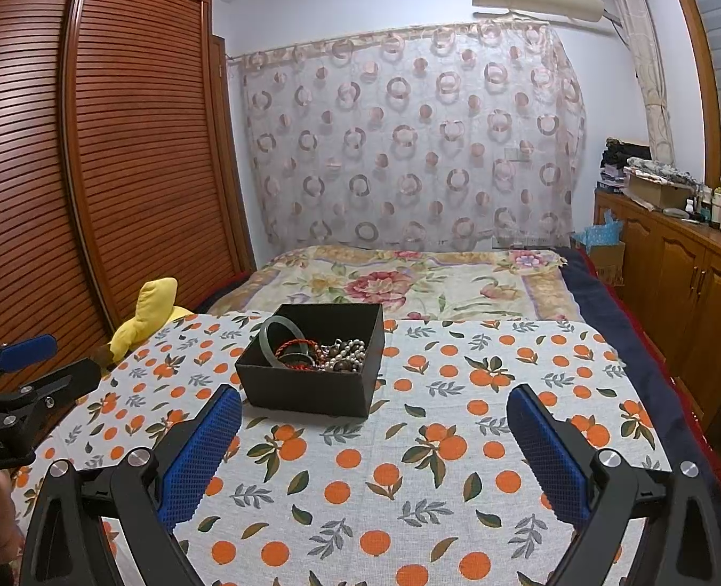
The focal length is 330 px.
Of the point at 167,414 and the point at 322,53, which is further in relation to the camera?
the point at 322,53

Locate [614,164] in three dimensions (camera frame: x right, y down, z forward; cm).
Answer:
(157.1, -81.2, 147.5)

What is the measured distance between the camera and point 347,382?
27.6cm

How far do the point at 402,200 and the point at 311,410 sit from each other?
1.967m

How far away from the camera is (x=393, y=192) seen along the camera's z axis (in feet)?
6.872

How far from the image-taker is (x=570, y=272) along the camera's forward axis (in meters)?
1.109

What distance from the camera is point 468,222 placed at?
80.99 inches

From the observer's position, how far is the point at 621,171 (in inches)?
55.69

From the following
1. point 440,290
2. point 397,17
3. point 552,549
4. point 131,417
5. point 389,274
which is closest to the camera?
point 552,549

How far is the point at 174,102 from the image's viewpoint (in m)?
0.944

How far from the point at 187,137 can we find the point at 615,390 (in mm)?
1427

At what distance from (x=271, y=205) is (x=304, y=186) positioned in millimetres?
306

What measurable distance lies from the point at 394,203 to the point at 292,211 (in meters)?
0.742

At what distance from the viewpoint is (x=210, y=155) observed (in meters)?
1.210

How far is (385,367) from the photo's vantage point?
1.180ft

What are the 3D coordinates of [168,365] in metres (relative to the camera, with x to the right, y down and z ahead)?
(-0.276, 0.102, 0.404)

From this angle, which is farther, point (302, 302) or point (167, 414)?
point (302, 302)

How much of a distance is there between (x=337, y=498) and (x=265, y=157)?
2358 millimetres

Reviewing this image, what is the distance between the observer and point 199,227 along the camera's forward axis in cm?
118.1

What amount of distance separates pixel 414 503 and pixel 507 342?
9.25 inches

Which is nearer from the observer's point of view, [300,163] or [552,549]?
[552,549]

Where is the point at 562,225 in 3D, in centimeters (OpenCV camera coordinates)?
(133.9, -45.5, 185.4)

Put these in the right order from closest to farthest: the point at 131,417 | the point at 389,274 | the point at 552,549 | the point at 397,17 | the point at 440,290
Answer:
the point at 552,549, the point at 131,417, the point at 440,290, the point at 389,274, the point at 397,17
